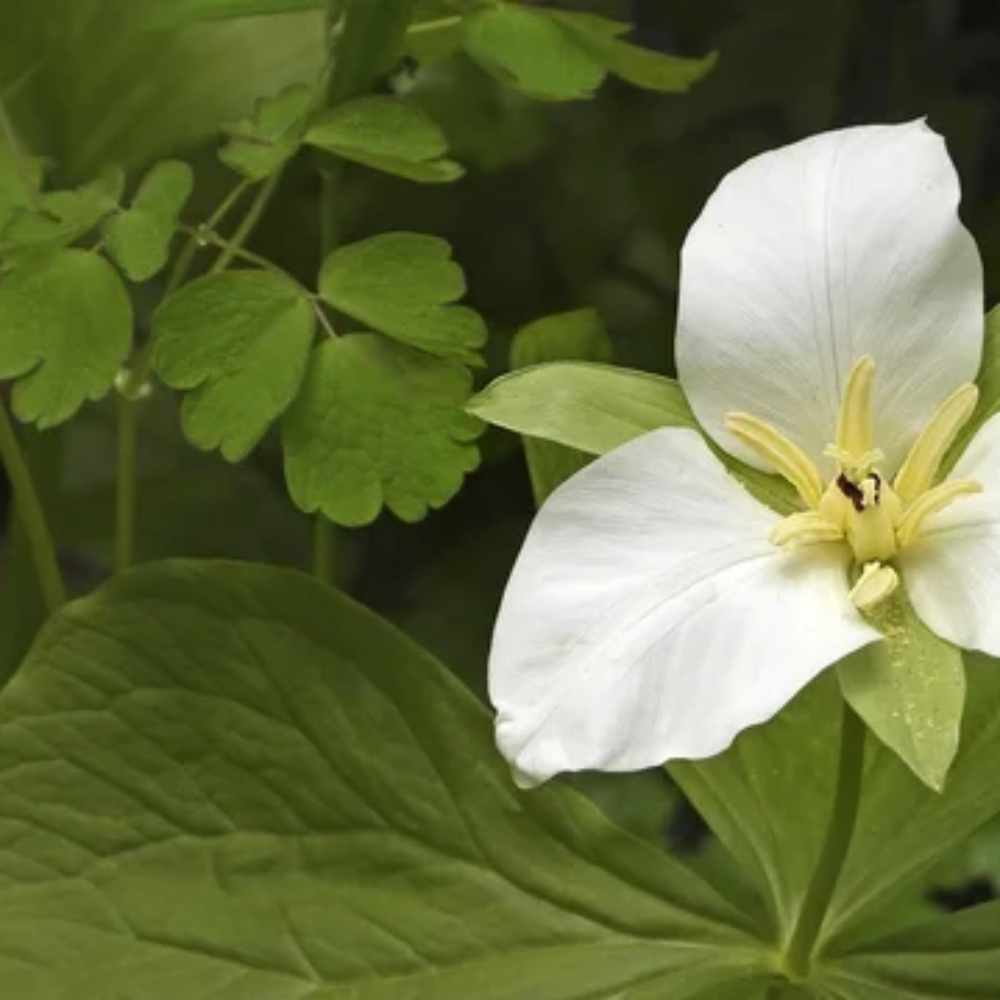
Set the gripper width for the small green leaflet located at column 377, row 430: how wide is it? I'd say 2.1 cm.
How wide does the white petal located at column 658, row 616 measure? Looks like 3.0 cm.
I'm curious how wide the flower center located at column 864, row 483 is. About 2.3 cm, judging by the image.
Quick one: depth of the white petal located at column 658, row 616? Somewhere near 28.9 cm.
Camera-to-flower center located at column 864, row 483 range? The camera is 30.2 cm from the flower center located at column 864, row 483.
